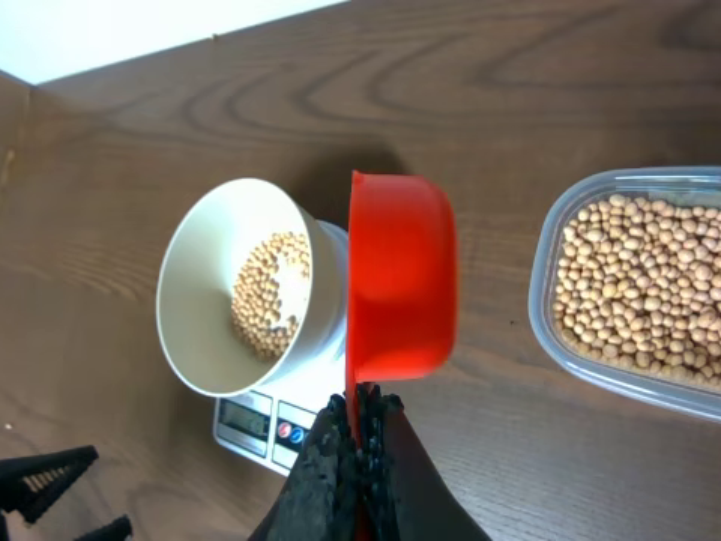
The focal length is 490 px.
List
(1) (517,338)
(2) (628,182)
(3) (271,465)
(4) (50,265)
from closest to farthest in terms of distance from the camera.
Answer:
1. (2) (628,182)
2. (1) (517,338)
3. (3) (271,465)
4. (4) (50,265)

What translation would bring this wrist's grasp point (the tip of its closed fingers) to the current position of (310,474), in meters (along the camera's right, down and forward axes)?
(-0.005, -0.004, -0.023)

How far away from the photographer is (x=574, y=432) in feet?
1.051

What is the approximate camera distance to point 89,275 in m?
0.673

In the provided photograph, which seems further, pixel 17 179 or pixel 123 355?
pixel 17 179

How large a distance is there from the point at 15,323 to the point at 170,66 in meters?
0.483

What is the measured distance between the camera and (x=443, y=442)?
0.364 meters

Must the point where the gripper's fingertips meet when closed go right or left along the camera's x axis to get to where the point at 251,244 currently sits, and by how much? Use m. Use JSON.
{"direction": "left", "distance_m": 0.097}

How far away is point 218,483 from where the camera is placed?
1.556 feet

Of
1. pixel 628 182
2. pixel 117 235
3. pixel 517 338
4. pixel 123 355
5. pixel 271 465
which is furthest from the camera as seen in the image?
pixel 117 235

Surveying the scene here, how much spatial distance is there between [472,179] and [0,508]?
459 millimetres

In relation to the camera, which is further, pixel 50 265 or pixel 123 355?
pixel 50 265

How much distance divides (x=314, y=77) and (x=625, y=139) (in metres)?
0.306

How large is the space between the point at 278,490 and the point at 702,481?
31.9 cm

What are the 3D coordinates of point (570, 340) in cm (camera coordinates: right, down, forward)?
(11.7, 3.9, 27.4)

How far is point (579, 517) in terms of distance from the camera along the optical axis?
0.310 metres

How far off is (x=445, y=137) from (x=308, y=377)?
233 mm

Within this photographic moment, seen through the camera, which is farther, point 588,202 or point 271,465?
point 271,465

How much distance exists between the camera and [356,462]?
7.6cm

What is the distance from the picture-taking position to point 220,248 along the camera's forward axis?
0.437 meters

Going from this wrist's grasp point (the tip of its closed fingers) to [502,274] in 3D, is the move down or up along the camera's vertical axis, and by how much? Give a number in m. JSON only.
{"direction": "up", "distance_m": 0.032}

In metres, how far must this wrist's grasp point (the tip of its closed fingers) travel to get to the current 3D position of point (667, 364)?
0.228

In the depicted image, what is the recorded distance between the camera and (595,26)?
362 mm

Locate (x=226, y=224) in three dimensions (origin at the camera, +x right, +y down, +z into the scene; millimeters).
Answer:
(-118, -40, 425)

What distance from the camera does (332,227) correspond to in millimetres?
428

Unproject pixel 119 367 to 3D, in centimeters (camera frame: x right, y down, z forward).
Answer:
(-29.9, 12.0, 59.5)

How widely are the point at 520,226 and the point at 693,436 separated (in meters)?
0.169
